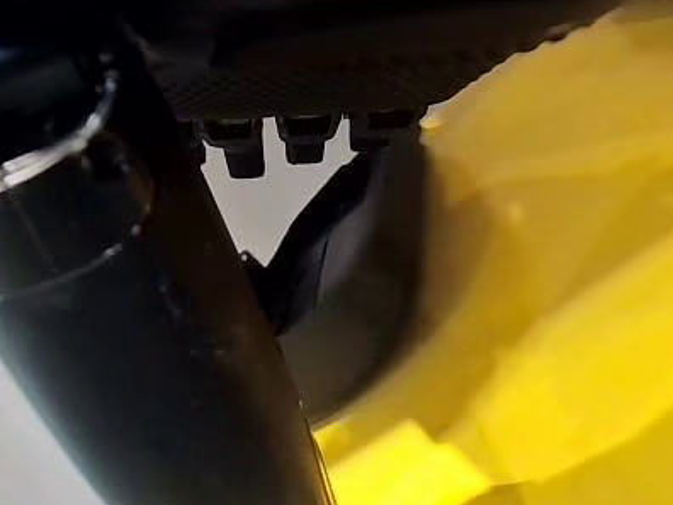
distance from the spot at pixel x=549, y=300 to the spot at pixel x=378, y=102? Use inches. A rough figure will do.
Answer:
Roughly 4 in in a straight line.
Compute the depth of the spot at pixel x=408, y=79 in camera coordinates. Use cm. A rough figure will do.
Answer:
It's roughly 7 cm from the lens.
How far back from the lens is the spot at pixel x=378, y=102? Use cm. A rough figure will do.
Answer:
Close to 8 cm.
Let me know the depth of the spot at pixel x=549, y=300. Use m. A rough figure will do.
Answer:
Roughly 0.16 m from the viewpoint.
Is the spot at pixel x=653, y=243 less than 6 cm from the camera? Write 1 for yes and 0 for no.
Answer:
0
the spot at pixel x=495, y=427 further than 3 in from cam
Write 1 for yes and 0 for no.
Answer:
1
